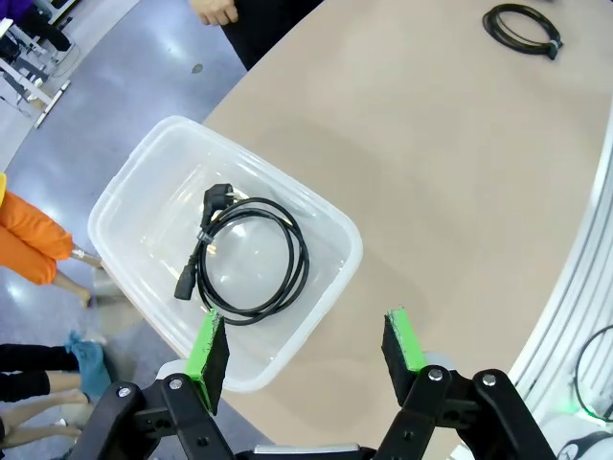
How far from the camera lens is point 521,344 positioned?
0.357 m

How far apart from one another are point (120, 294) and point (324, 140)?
1473mm

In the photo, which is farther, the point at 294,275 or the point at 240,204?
the point at 240,204

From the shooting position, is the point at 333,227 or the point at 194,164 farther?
the point at 194,164

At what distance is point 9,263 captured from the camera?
1016 millimetres

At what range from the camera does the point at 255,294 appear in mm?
445

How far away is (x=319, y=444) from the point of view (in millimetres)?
375

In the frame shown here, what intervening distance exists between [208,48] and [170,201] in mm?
1899

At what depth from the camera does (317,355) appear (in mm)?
412

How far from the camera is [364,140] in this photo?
1.593 ft

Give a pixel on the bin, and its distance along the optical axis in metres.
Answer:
(125, 183), 0.432 metres

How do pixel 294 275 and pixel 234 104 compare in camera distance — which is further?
pixel 234 104

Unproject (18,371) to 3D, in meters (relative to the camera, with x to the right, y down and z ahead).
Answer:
(-1.210, 0.565, 1.022)

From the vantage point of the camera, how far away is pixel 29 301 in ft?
5.627

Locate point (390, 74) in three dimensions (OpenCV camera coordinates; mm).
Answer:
(139, -266, 512)

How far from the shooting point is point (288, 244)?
423mm

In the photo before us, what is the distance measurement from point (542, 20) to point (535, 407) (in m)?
0.722

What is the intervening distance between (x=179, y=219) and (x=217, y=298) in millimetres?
149
